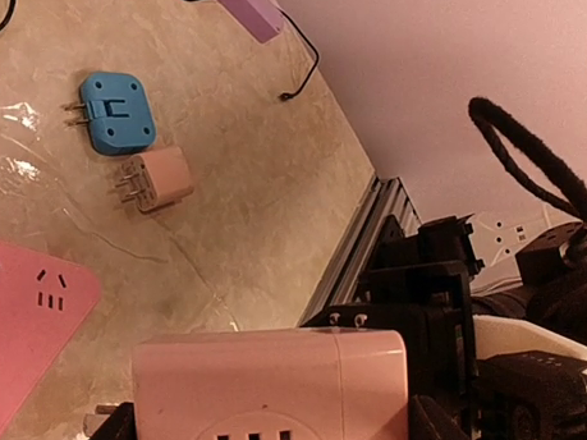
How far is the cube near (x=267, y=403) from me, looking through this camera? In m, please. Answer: 0.08 metres
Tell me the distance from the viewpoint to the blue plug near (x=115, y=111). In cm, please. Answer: 32 centimetres
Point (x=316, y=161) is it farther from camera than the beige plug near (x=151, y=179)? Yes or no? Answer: Yes
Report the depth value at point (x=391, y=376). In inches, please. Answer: 4 inches
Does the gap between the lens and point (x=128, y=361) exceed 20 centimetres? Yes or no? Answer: Yes
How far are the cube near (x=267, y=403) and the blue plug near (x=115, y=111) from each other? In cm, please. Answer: 29 centimetres
